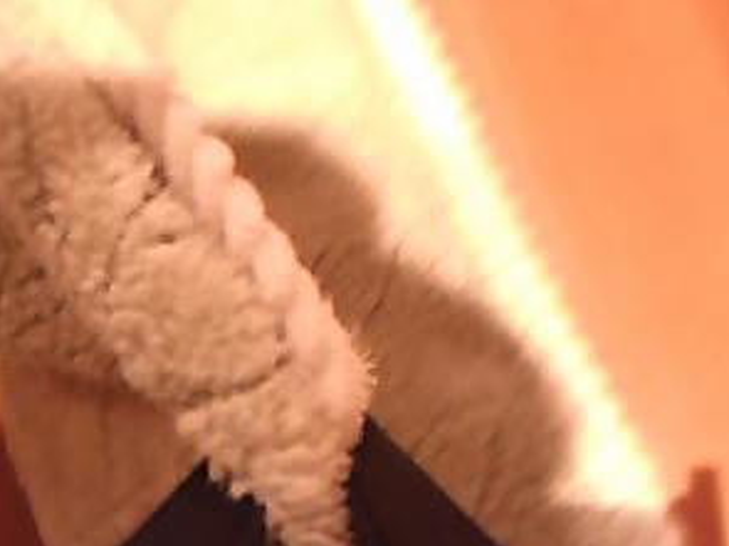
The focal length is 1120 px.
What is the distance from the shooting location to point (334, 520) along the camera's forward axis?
106mm

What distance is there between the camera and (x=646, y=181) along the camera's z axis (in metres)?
0.234

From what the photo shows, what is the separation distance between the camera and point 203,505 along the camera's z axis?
0.340ft

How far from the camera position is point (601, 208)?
232mm

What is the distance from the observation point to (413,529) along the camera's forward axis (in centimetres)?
10.0

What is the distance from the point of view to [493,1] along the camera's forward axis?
238mm

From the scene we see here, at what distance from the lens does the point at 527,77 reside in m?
0.236

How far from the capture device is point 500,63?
236mm
